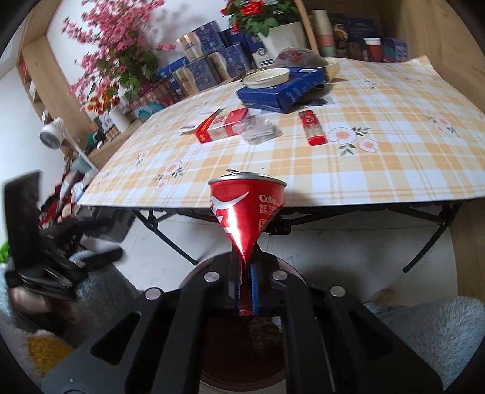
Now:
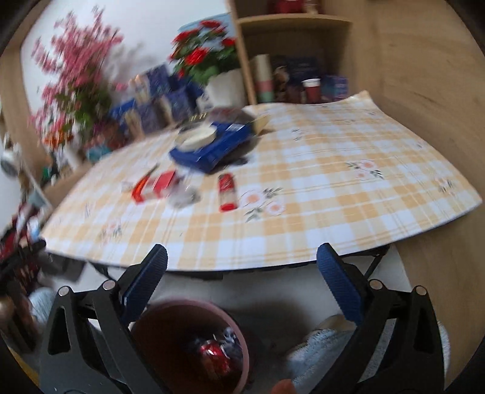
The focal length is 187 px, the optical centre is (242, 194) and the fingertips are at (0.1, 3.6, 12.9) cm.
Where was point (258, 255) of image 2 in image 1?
[361, 190]
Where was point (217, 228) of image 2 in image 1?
[308, 161]
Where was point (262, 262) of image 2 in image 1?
[367, 199]
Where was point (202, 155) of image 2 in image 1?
[279, 91]
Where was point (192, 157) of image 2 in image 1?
[268, 92]
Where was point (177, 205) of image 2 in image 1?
[254, 139]
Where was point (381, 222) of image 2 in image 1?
[465, 175]
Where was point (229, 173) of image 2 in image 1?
[310, 110]
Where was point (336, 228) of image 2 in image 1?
[430, 172]
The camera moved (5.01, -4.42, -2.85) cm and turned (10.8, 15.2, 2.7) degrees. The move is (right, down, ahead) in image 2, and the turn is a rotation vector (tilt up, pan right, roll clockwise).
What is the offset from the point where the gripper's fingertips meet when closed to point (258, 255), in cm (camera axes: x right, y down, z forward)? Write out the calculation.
In image 1: (361, 190)
Lens distortion: too large to triangulate
Depth ≈ 19.8 cm
Right of the camera ≈ 1.7 cm
Down from the camera ≈ 6.7 cm
Offset = (right, down, depth) − fingertips = (1.7, 6.7, 19.8) − (0.1, 3.6, 12.9) = (1.6, 3.1, 6.9) cm
Between the fingers? no
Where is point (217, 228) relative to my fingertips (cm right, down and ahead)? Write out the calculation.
In image 1: (308, 161)
Lens distortion: too large to triangulate
Depth ≈ 24.2 cm
Right of the camera = (x − centre x) × depth ÷ focal length = (217 − 242) × 24.2 ÷ 187 = -3.2 cm
Down from the camera = (y − centre y) × depth ÷ focal length = (228 − 194) × 24.2 ÷ 187 = 4.4 cm
Offset = (right, down, depth) − fingertips = (-3.2, 4.4, 24.2) − (0.1, 3.6, 12.9) = (-3.3, 0.8, 11.3) cm
Between the fingers? no
